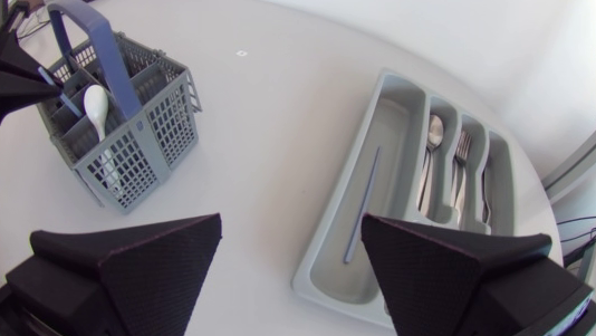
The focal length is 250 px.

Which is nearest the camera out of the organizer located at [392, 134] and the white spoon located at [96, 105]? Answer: the white spoon
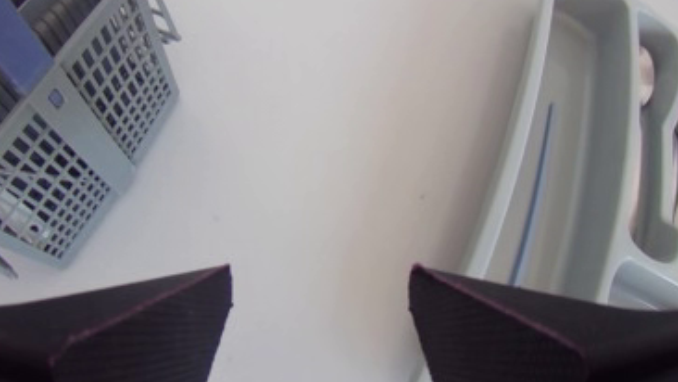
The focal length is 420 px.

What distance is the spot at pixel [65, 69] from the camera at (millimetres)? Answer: 143 mm
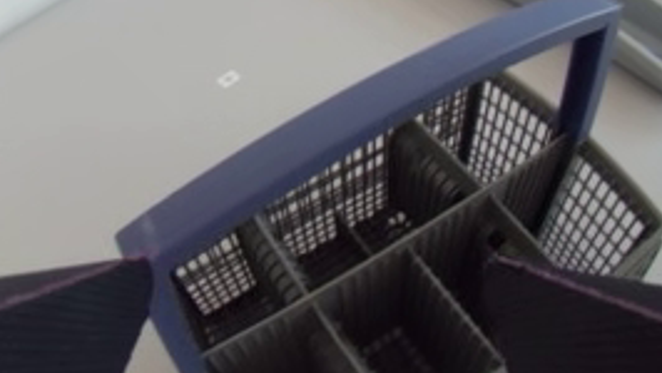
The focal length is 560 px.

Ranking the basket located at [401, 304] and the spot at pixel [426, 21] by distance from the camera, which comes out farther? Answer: the spot at pixel [426, 21]
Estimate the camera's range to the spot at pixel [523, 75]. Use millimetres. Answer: 466 mm
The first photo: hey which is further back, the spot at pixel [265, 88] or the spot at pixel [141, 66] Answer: the spot at pixel [265, 88]
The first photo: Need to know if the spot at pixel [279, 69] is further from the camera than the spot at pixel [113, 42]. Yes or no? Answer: yes
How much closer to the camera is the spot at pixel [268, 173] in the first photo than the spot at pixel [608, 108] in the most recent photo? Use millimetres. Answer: 126 mm
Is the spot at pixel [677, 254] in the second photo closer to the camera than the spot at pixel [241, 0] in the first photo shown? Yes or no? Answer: yes
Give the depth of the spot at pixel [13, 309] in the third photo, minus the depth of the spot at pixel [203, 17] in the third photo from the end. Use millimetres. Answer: -446 mm
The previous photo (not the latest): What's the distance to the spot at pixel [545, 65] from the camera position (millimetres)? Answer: 306 mm
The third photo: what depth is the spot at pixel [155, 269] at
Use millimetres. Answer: 152 mm
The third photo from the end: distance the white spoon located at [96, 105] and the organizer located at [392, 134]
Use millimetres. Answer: 397 mm
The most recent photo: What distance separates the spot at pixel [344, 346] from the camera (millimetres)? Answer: 233 mm
